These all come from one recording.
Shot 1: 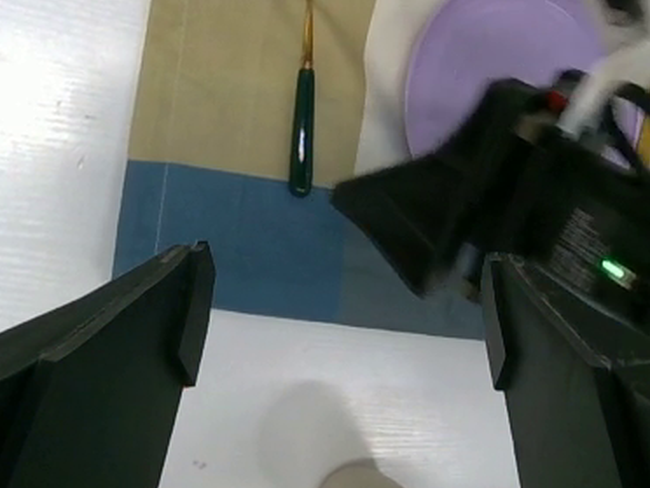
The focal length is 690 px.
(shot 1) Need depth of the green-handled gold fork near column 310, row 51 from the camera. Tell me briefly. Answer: Looks like 44.0 centimetres.
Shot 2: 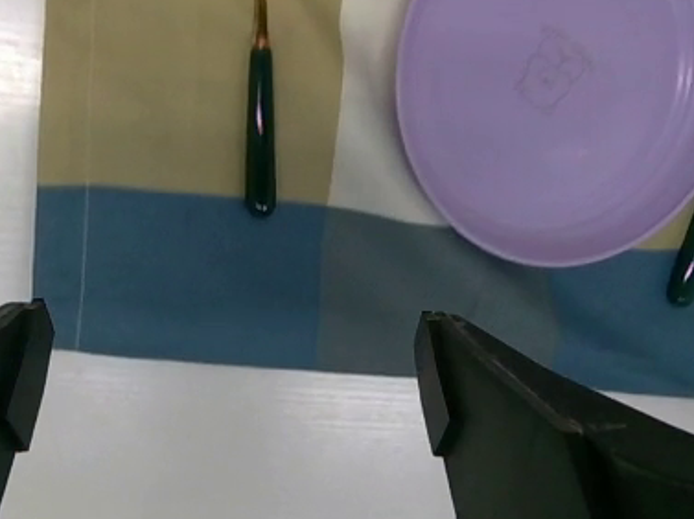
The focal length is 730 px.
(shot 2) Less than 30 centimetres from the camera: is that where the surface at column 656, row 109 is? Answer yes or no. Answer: no
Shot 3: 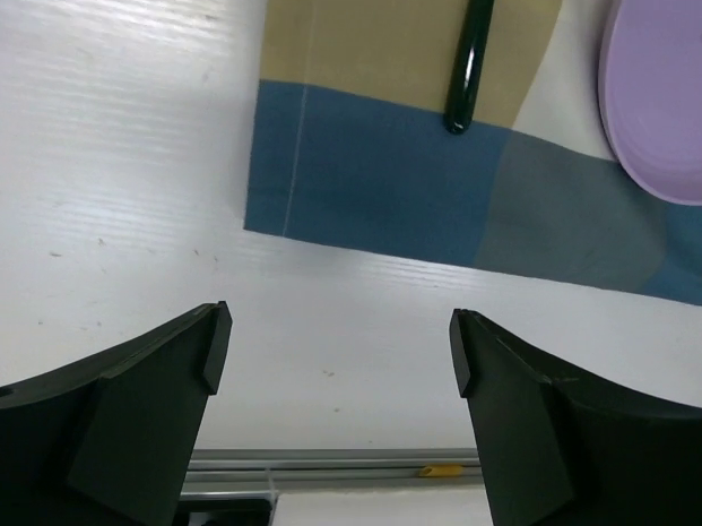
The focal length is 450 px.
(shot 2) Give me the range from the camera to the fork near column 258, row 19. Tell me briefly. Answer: Depth: 34.2 centimetres.
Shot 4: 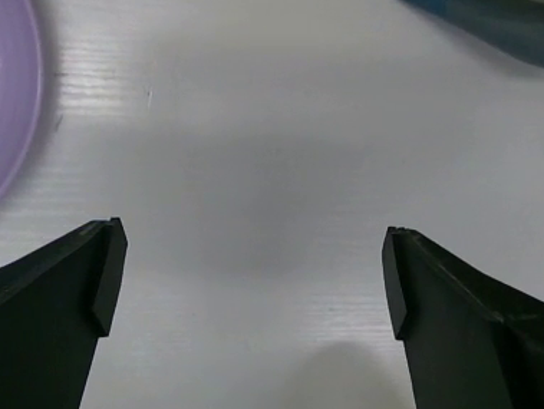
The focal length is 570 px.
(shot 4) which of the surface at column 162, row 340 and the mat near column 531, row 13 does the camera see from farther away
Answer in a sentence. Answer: That's the surface at column 162, row 340.
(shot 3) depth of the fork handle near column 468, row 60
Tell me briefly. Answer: About 23.1 centimetres from the camera.
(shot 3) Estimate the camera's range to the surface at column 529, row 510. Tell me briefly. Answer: 8.8 centimetres.
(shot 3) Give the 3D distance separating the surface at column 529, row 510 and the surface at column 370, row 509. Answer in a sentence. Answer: They're about 37.8 centimetres apart.
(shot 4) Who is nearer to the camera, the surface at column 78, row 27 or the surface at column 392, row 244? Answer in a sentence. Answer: I'd say the surface at column 392, row 244.
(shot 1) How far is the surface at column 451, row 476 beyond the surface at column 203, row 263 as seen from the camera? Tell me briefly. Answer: 37.7 centimetres farther.
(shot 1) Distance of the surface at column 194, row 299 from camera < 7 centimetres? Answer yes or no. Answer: no
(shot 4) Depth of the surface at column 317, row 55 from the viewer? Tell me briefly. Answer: Approximately 31.1 centimetres.
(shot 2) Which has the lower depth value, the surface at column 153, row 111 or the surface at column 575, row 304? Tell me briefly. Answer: Going with the surface at column 153, row 111.
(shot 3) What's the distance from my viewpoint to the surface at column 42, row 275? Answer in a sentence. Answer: The depth is 25.4 centimetres.
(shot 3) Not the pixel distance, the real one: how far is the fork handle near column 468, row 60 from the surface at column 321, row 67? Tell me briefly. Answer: Best guess: 7.7 centimetres.
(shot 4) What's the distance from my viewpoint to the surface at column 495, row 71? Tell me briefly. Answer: Estimated at 33.5 centimetres.
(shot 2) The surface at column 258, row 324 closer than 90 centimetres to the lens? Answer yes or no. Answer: yes
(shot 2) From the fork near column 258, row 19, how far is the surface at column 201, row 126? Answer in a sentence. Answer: That's roughly 5.8 centimetres.
